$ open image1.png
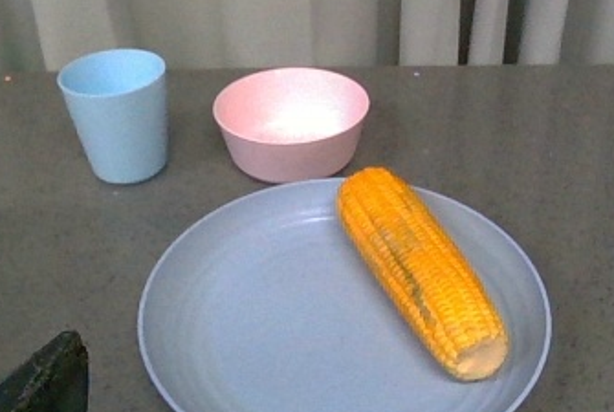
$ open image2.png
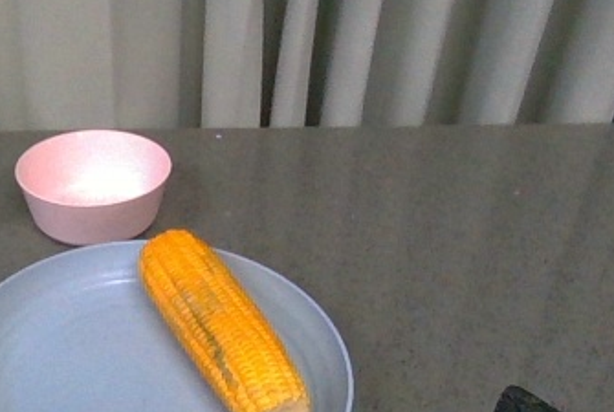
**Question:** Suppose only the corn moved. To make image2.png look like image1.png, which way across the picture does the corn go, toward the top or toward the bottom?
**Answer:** toward the top

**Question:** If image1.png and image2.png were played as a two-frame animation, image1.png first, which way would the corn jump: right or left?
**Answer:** left

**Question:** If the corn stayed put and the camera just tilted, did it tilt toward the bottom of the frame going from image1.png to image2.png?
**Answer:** no

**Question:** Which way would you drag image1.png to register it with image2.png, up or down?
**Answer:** down

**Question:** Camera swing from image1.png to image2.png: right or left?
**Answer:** right

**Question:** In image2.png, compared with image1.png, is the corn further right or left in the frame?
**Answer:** left

